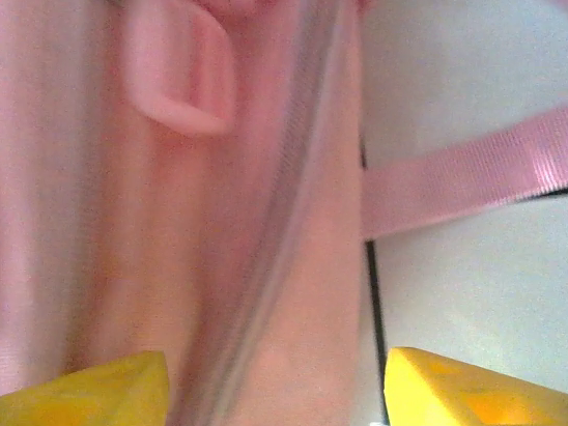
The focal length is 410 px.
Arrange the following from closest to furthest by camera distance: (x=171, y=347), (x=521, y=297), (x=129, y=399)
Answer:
(x=129, y=399), (x=171, y=347), (x=521, y=297)

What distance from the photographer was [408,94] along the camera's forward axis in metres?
0.161

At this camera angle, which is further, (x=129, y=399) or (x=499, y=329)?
(x=499, y=329)

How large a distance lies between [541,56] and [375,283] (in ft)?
0.320

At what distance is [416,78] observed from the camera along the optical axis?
16.0 cm

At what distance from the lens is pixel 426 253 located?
0.155m

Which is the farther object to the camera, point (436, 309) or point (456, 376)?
point (436, 309)

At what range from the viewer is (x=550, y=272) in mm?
138

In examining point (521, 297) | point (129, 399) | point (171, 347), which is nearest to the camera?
point (129, 399)

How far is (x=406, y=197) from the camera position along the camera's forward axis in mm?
159

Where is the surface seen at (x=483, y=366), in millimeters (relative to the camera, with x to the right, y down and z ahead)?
(70, 54, 145)

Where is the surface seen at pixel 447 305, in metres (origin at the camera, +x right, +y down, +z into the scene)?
(0.060, 0.034, 0.152)

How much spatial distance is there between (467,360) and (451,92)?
0.097 meters

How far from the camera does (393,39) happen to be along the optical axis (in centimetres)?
16.4

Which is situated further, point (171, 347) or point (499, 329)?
point (499, 329)

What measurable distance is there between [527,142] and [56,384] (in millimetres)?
153

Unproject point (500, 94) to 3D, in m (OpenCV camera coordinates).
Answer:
(0.076, -0.041, 0.147)

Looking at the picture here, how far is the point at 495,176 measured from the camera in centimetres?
14.6

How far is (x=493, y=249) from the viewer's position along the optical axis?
14.6 centimetres

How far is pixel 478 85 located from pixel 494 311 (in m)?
0.081

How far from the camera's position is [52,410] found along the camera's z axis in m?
0.068

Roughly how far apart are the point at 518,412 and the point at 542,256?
8.7 centimetres

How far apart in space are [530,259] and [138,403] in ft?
0.429
